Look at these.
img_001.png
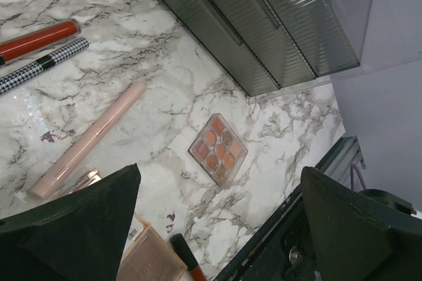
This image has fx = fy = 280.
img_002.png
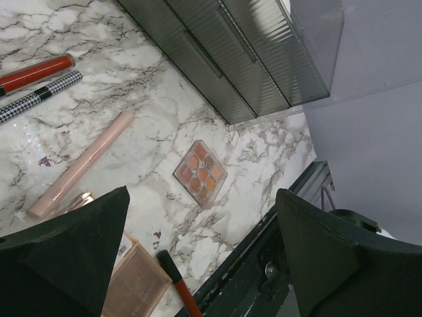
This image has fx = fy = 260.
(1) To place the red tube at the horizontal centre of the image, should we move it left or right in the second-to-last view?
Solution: right
